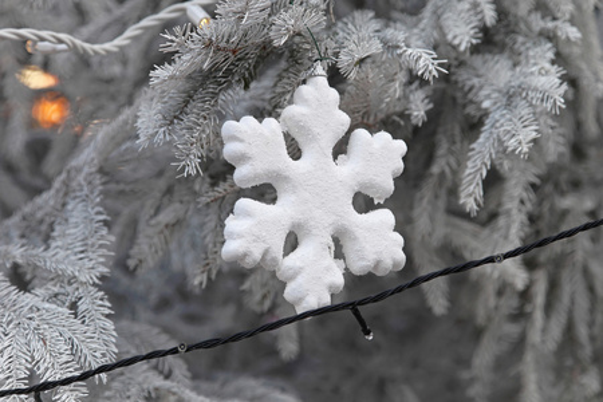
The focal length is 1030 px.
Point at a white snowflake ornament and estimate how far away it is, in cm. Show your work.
Position in the image: (314, 196)
Edge pixels: (298, 89), (327, 303)
Size in pixels = sqrt((327 - 298)^2 + (303 - 89)^2) = 216 px
Actual size: about 13.5 cm
Distance from the camera = focal length * actual size / size in pixels = 1030 * 13.5 / 216 = 64.4 cm
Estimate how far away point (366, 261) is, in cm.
66.0
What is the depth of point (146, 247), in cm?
85.7
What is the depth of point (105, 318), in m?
0.739
